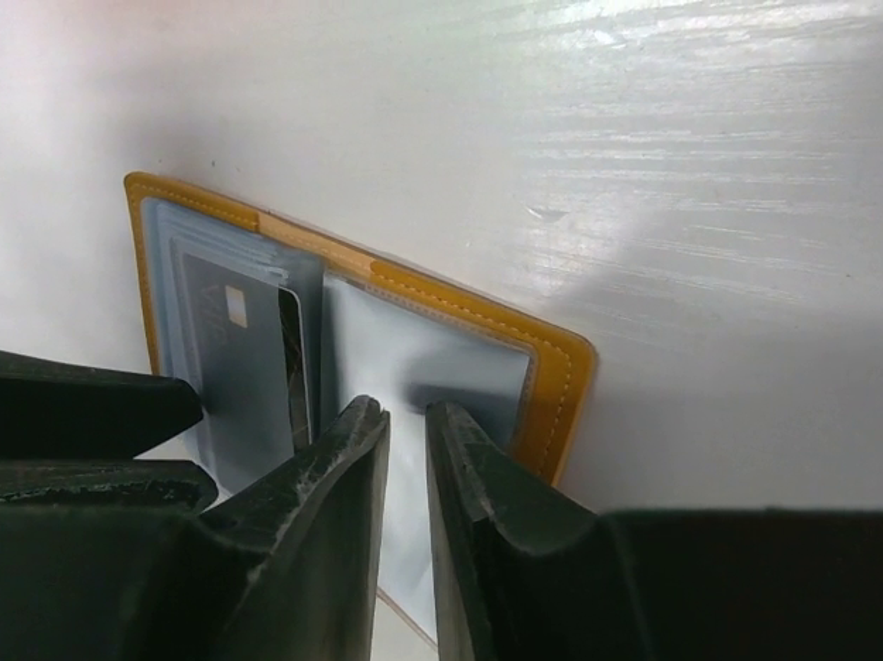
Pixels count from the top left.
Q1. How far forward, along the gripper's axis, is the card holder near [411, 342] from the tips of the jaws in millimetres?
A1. 16mm

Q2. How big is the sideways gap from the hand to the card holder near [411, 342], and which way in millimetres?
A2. 1mm to the right

